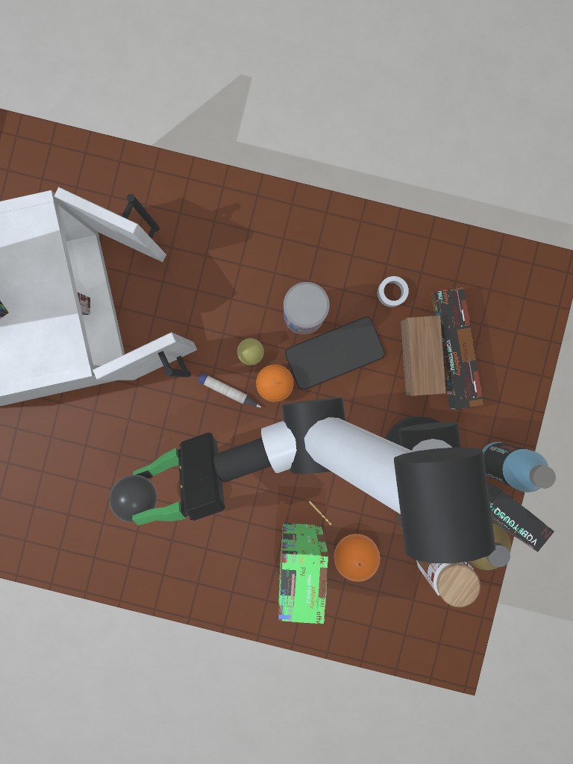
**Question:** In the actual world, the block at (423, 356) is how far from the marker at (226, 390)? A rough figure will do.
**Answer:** approx. 31 centimetres

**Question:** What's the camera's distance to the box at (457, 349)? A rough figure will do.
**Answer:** approx. 89 centimetres

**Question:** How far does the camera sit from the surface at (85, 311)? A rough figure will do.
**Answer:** approx. 89 centimetres

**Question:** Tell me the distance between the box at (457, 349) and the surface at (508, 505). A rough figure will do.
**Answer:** approx. 26 centimetres

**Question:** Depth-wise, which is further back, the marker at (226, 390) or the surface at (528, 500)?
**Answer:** the surface at (528, 500)

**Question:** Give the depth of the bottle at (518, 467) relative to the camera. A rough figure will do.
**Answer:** approx. 80 centimetres

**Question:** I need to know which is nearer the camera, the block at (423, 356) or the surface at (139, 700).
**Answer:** the block at (423, 356)

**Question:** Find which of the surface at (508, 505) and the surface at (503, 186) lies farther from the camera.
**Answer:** the surface at (503, 186)

